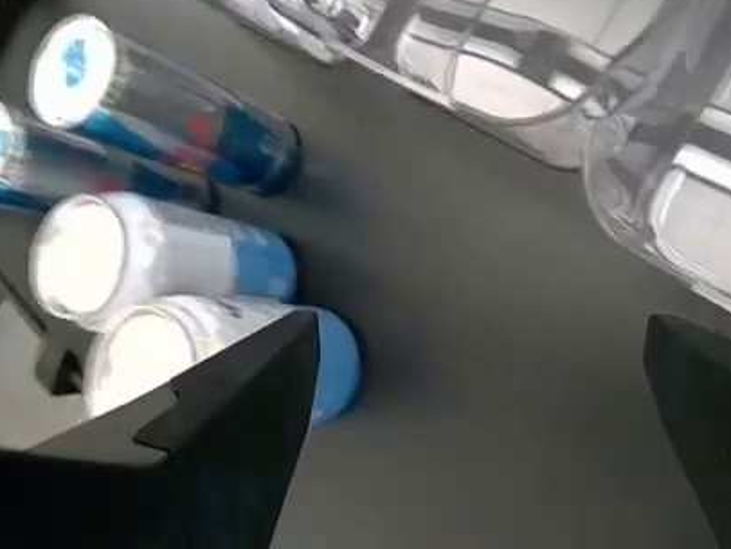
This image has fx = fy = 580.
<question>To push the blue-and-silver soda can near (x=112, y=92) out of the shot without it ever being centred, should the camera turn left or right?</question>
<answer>Right.</answer>
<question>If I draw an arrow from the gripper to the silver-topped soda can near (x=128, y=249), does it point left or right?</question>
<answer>Left.</answer>
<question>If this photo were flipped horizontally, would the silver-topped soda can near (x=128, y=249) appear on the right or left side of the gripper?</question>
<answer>Right.</answer>
